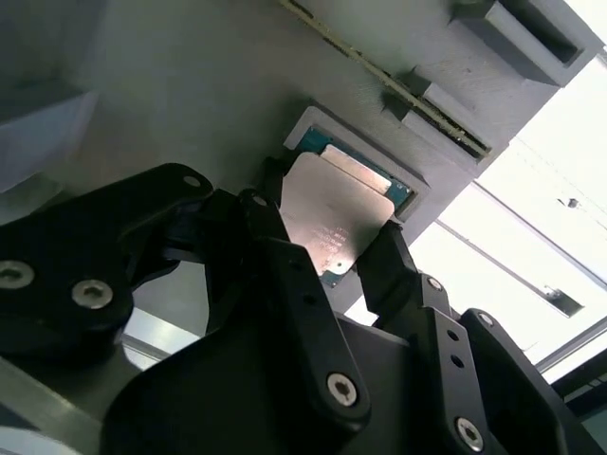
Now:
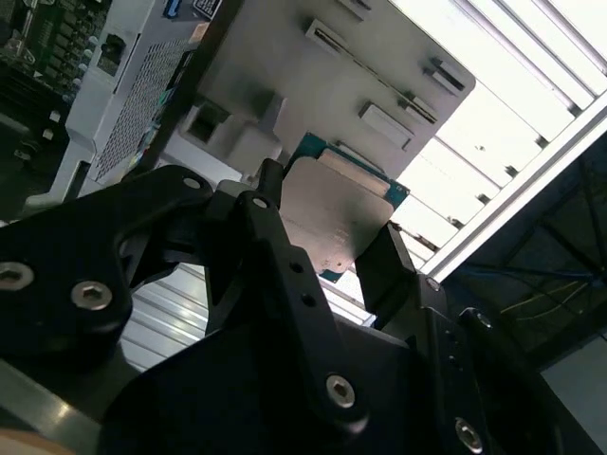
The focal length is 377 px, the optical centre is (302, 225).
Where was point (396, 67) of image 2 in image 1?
[364, 22]
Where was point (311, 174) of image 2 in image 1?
moved
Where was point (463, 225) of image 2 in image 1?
hidden
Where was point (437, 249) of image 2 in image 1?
hidden
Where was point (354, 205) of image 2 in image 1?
moved
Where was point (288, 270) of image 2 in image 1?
on the gripper
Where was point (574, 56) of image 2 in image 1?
out of view
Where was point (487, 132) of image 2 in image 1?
[581, 181]
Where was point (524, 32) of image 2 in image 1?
out of view
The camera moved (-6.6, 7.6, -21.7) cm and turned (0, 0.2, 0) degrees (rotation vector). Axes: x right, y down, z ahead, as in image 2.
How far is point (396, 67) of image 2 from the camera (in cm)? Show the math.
In image 1: (364, 22)
Lens distortion: small
With the camera's turn undone = (364, 22) rotated by (0, -0.2, 0) degrees = (363, 22)
Disparity in y = 22 - 67 = -45 px
Pixels from centre = 22 - 225 = -203 px
Depth = (focal length * move down - pixels from centre * move ahead) / disparity = (377 * 7.6 - (-203) * (-21.7)) / (-45) = (2865.2 - 4405.1) / (-45) = -1539.9 / (-45) = 34.2 cm
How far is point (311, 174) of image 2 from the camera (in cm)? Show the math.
In image 1: it moved, so can't triangulate
Estimated depth ≈ 13.3 cm
